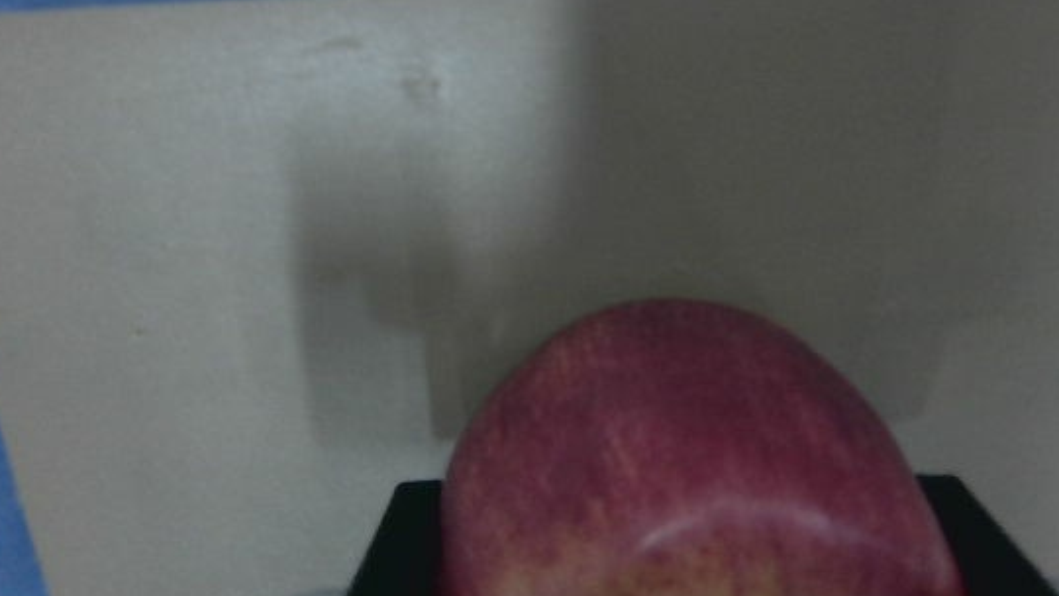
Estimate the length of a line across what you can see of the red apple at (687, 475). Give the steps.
Actual span ≈ 6.7 cm
Edge pixels: (448, 475), (912, 475)
Span in the image = 912 - 448 = 464 px
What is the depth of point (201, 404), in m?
0.16
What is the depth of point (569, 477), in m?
0.12
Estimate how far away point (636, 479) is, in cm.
11.2
